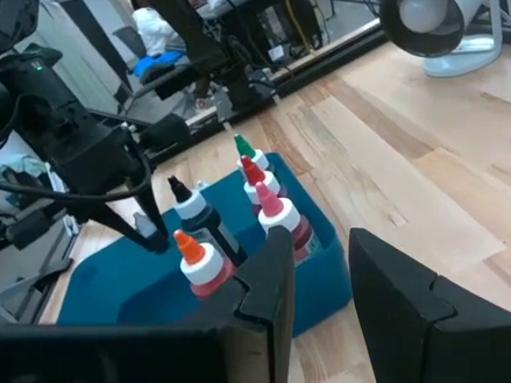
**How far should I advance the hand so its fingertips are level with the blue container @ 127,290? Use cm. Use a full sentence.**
The axial distance from the jaws to the blue container @ 127,290 is 26.0 cm.

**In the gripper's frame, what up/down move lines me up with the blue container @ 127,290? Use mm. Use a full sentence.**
The up/down offset of the blue container @ 127,290 from the tool axis, in the end effector's frame, is 214 mm down.

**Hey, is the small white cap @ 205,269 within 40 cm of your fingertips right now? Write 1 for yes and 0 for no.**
1

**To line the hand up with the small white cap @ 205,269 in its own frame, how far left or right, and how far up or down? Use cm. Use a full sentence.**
To center the small white cap @ 205,269 on the tool axis, the gripper moves 6.5 cm to the left and 9.4 cm down.

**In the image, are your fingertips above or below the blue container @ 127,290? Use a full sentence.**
In the image, the fingertips are above the blue container @ 127,290.

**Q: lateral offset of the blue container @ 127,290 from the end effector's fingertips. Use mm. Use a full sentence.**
The left/right gap between the gripper fingers and the blue container @ 127,290 measures 190 mm to the left.

